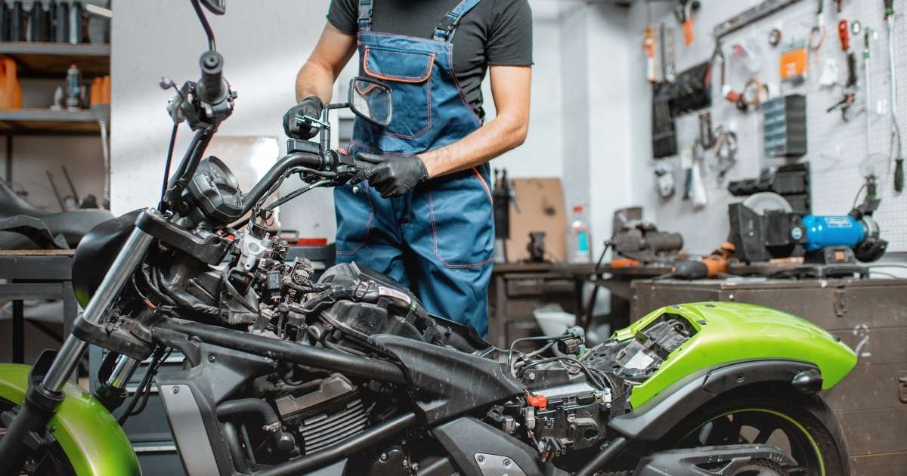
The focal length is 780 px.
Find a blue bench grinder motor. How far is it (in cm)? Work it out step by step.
Position in the image: (803, 231)
Edges: (731, 227), (887, 242)
Apparent size = √((887 - 731)² + (242 - 227)²) = 157 px
Actual size ≈ 41.5 cm
Distance from the camera = focal length · actual size / apparent size = 780 · 41.5 / 157 = 206.2 cm
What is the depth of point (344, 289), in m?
1.174
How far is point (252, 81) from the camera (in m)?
1.994
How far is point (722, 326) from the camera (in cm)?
131.7
